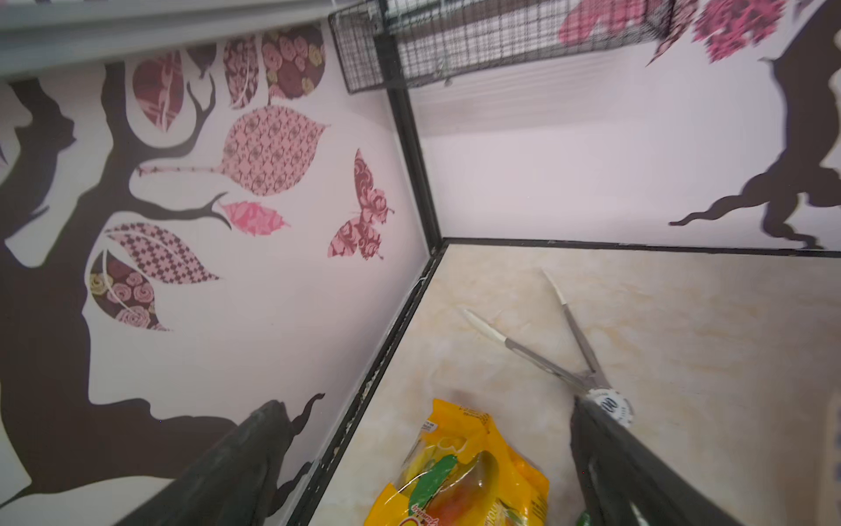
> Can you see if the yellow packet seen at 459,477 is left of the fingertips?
No.
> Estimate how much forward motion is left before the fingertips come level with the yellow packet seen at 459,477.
96 mm.
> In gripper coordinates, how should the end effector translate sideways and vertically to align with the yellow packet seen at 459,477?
Right 34 mm; down 217 mm.
